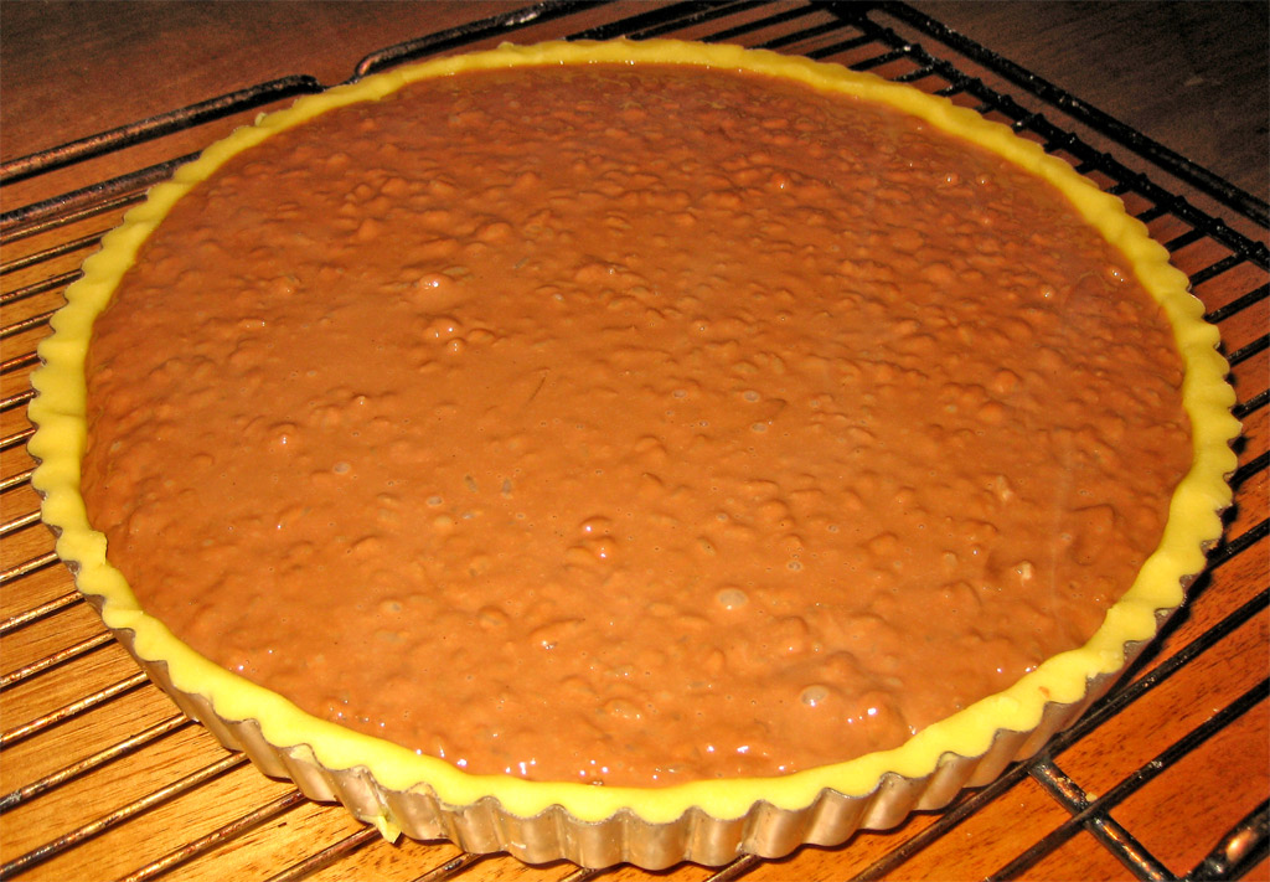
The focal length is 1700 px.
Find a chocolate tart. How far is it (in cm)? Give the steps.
Position in the image: (680, 806)
Edges: (75, 574), (1213, 539)
Span in the image = sqrt((1213 - 75)^2 + (574 - 539)^2) = 1139 px
Real span: about 26.3 cm
Depth = focal length * real span / span in the image = 1700 * 26.3 / 1139 = 39.3 cm
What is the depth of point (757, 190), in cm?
49.9
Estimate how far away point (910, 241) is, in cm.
48.6
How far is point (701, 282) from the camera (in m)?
0.469
